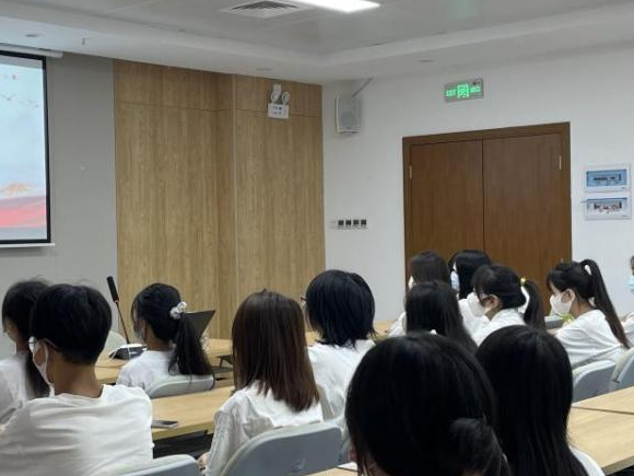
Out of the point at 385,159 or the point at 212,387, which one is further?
the point at 385,159

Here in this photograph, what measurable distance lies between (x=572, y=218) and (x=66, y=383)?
6848 millimetres

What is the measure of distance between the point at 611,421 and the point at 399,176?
6.45 meters

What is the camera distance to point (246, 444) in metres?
2.77

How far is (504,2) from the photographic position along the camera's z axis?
7.21 m

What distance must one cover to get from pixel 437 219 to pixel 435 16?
2372 millimetres

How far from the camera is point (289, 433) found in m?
2.84

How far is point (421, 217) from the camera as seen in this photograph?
9.58 meters

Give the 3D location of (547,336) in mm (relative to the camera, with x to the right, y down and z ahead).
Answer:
(405, 174, 1828)

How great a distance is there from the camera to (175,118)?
902 centimetres

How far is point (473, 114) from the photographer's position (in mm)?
9249

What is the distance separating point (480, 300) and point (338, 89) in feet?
17.5

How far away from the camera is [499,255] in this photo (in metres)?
9.16

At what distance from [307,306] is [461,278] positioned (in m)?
2.98

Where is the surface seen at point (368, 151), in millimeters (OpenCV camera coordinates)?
(497, -837, 9946)

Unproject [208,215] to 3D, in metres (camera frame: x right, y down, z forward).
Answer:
(-1.00, -0.21, 9.28)

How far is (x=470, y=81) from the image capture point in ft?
30.4

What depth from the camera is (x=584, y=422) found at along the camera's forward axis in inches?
134

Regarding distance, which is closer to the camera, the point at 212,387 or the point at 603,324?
the point at 212,387

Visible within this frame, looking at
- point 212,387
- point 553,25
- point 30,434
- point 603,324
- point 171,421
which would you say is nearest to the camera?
point 30,434

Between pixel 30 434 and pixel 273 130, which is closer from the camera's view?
pixel 30 434

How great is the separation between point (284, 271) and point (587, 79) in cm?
327

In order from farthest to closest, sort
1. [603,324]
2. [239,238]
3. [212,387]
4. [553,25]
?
[239,238]
[553,25]
[603,324]
[212,387]
